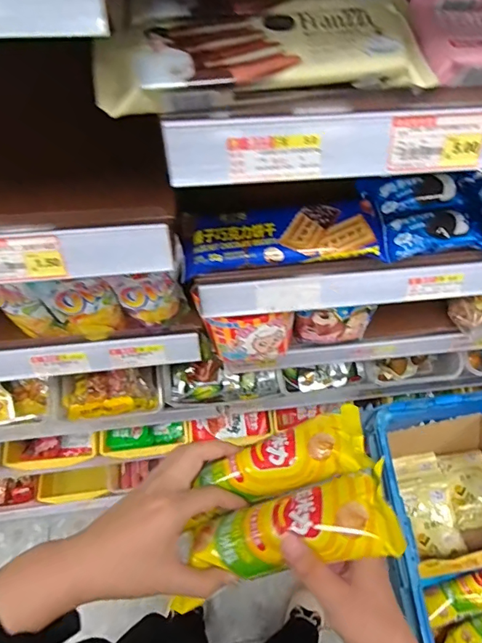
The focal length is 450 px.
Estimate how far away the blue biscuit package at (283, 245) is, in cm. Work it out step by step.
Opposite edges: (183, 250), (379, 224)
Actual span ≈ 20.5 cm
Apparent span = √((379 − 183)² + (250 − 224)²) = 198 px
Distance = focal length × actual span ÷ apparent span = 450 × 20.5 ÷ 198 = 46.6 cm
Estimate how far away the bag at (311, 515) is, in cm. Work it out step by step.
Opposite edges: (192, 566), (391, 508)
Actual span ≈ 16.9 cm
Apparent span = √((391 − 192)² + (566 − 508)²) = 207 px
Distance = focal length × actual span ÷ apparent span = 450 × 16.9 ÷ 207 = 36.7 cm
